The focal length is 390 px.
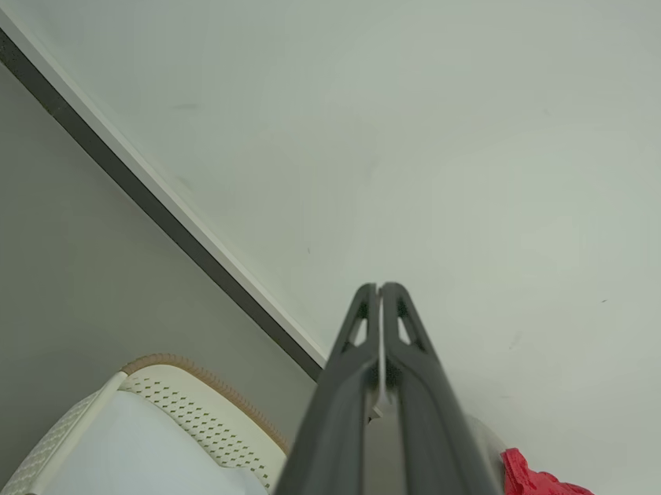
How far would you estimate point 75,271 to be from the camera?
0.536 metres

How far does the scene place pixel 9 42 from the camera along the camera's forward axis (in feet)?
1.825

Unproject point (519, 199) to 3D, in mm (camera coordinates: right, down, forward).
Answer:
(281, -72, 547)

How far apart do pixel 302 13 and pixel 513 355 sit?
67.6 centimetres

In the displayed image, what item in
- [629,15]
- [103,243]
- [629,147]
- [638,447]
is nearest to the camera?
[629,15]

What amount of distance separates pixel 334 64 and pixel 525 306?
0.504 metres

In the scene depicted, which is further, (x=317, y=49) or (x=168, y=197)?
(x=168, y=197)

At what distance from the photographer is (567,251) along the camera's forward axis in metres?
0.575

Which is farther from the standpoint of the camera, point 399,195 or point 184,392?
point 399,195

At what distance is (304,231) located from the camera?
2.116 ft

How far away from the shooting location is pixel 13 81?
1.891ft

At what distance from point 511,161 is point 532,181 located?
0.045m

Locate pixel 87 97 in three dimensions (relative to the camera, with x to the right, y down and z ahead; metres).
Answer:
(-0.347, -0.216, 0.585)

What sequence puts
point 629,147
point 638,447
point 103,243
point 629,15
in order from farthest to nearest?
point 638,447 > point 103,243 > point 629,147 > point 629,15

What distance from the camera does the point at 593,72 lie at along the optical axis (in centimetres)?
44.5

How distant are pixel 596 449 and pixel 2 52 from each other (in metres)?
1.358

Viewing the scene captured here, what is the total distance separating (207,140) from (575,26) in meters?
0.506

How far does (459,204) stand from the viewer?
1.871ft

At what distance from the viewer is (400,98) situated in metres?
0.507

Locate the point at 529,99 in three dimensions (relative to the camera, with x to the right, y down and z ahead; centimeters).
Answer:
(25.7, -19.2, 47.6)

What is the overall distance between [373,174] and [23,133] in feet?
1.595

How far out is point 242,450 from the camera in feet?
1.638
